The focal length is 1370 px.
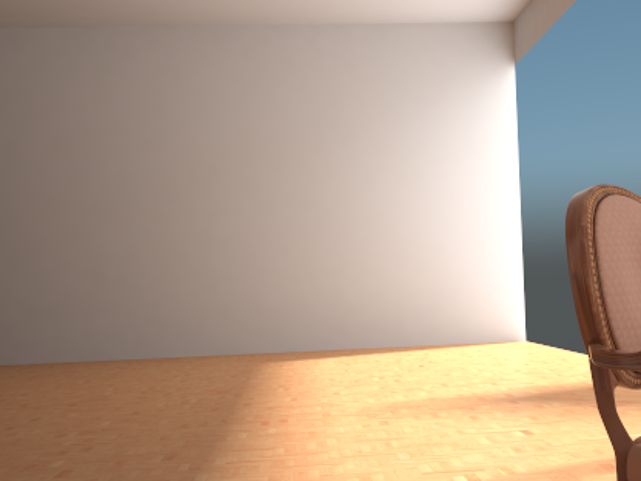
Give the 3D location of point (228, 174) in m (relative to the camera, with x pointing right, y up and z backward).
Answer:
(-1.09, 0.79, -16.85)

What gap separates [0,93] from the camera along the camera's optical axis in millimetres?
16857

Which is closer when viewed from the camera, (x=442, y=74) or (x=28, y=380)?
(x=28, y=380)

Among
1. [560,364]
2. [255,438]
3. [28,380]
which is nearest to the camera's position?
[255,438]

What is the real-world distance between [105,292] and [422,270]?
382cm

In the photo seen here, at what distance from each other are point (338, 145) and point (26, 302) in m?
4.14

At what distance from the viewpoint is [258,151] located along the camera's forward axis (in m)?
16.9

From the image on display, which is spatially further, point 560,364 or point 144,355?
point 144,355

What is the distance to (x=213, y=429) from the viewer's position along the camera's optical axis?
25.0 feet

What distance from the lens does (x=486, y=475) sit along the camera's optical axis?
5220mm

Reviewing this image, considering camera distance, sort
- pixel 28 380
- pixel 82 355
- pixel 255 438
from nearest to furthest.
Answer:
pixel 255 438
pixel 28 380
pixel 82 355

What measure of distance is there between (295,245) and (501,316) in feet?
8.83

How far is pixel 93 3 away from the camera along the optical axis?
15565mm

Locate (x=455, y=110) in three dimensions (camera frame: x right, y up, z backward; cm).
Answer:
(167, 162, -1692)

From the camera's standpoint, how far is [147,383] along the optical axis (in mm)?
12020

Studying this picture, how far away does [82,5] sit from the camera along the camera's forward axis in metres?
15.6

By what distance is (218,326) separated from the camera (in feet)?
55.1

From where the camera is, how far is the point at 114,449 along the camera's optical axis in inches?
270

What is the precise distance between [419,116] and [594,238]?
14.4 meters

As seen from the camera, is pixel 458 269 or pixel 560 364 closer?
pixel 560 364

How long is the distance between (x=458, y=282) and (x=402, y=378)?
5.94 meters

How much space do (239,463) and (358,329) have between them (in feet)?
35.5

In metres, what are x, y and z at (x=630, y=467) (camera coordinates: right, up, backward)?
(0.57, -0.42, -2.47)
